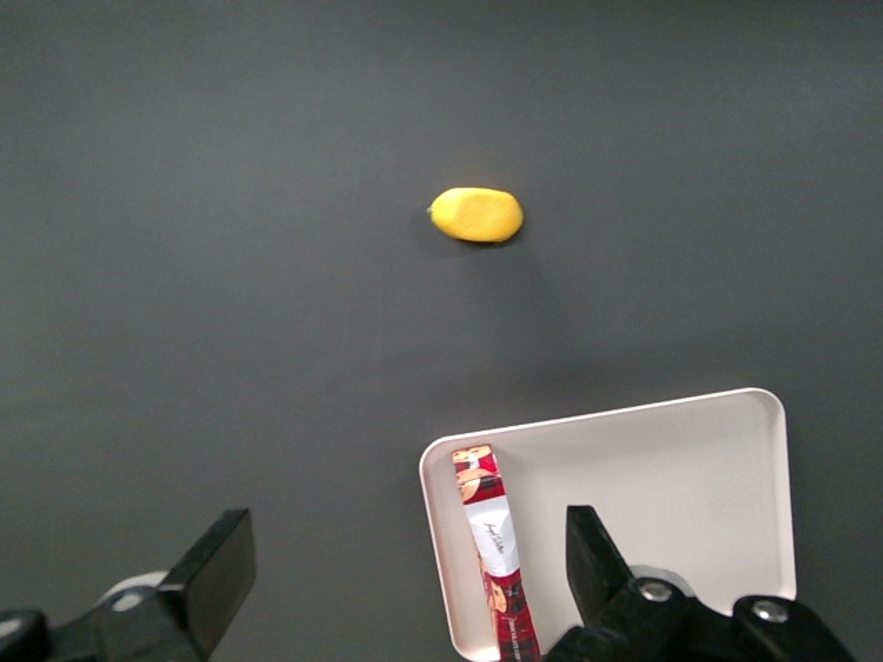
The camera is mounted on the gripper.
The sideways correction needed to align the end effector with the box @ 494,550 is 5.9 centimeters to the right.
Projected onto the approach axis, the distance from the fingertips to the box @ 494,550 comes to 29.7 centimeters.
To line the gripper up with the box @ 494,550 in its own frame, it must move 19.4 centimeters down.
